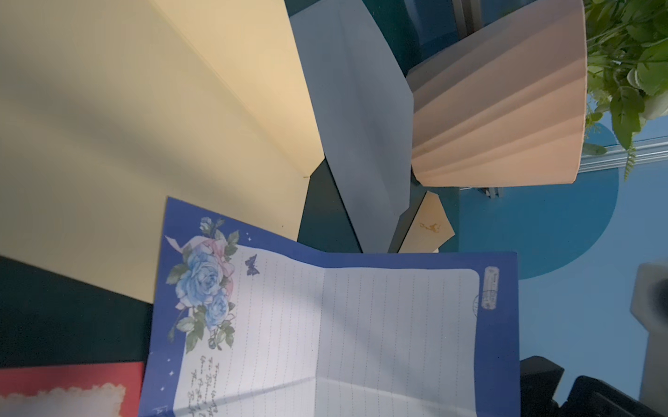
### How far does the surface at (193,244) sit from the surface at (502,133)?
About 334 millimeters.

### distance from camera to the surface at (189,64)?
About 143 millimeters.

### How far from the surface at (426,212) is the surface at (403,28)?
About 225 millimeters.

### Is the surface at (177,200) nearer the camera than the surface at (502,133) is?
Yep.

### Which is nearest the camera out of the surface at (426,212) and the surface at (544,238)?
The surface at (426,212).

